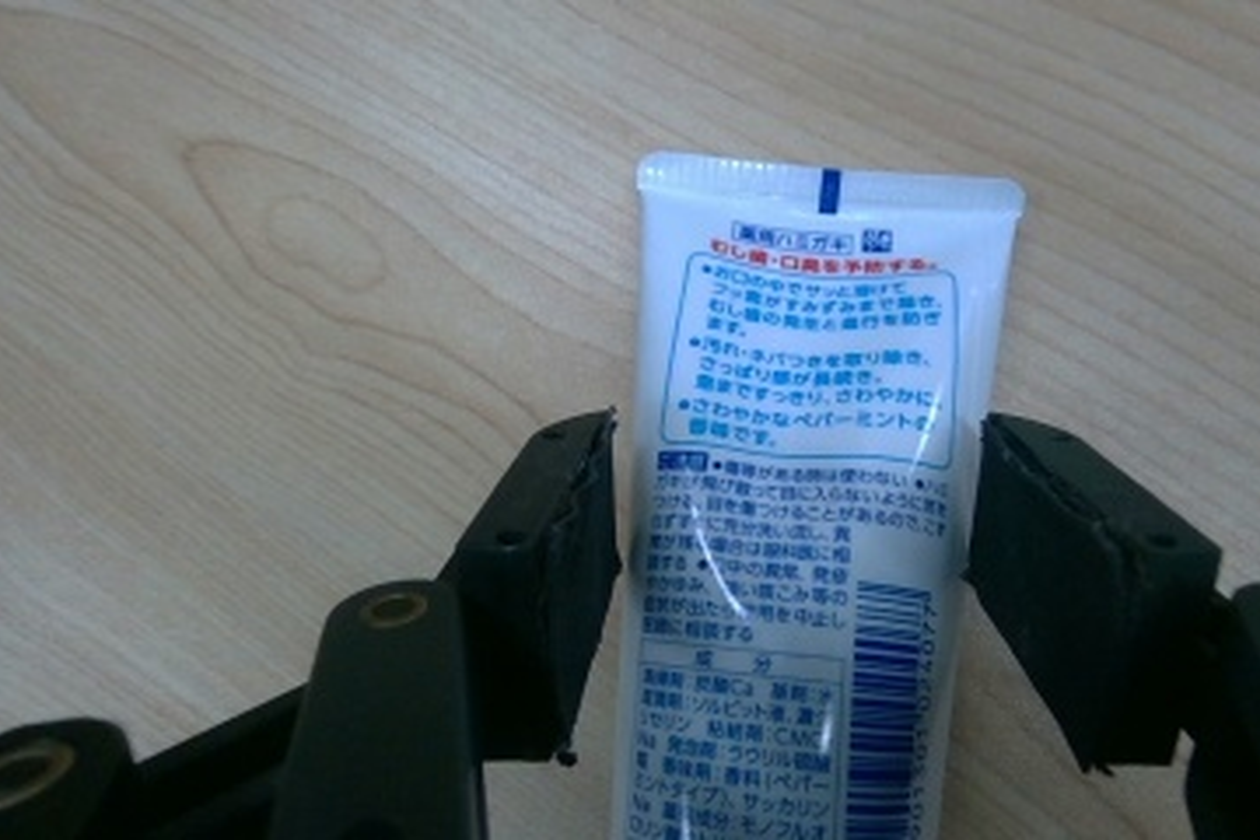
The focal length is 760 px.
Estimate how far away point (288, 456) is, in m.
0.129
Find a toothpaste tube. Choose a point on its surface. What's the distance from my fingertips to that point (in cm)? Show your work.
Where the fingertips would meet: pixel (789, 478), depth ≈ 11.2 cm
Toothpaste tube: pixel (813, 509), depth ≈ 10.2 cm
Ahead = object depth - fingertip depth = 10.2 - 11.2 = -1.0 cm
Right of the fingertips ≈ 0.2 cm
Down from the fingertips ≈ 0.3 cm
Distance = √(ahead² + right² + down²) = √((-1.0)² + 0.2² + 0.3²) = 1.1 cm
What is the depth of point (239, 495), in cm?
12.9
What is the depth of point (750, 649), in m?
0.095
